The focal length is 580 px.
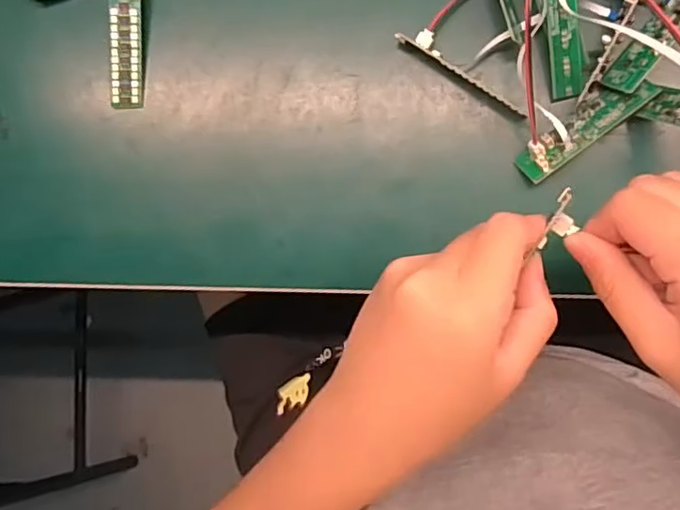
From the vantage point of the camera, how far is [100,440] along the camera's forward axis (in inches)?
40.65

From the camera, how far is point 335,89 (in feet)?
1.076

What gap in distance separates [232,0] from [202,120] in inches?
2.87

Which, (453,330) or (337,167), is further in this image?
(337,167)

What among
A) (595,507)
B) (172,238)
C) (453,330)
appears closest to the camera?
(453,330)

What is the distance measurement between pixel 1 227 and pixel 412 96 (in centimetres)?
25.3

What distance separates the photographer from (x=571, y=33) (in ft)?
0.949

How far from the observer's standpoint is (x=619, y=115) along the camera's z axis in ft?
0.953

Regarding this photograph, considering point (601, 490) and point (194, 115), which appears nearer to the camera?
point (601, 490)

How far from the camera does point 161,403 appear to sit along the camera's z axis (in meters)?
1.141

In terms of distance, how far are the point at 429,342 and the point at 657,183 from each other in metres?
0.106

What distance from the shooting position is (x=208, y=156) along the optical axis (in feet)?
1.128

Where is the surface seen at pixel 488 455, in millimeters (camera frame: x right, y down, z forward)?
(78, 104, 307)

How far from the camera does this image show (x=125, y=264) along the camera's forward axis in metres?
0.360

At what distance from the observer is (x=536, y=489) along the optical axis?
27.2cm

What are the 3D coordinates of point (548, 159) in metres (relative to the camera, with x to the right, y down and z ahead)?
(0.113, -0.051, 0.299)

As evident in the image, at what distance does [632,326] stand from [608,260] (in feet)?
0.084

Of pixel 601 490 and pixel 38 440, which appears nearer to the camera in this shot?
pixel 601 490

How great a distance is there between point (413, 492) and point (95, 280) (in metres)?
0.214

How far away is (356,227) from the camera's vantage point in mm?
331

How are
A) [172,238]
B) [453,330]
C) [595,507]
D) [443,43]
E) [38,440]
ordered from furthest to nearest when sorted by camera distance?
1. [38,440]
2. [172,238]
3. [443,43]
4. [595,507]
5. [453,330]

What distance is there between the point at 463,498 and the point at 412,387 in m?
0.099

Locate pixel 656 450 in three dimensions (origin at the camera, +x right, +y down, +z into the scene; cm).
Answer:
(14.5, 8.9, 26.0)
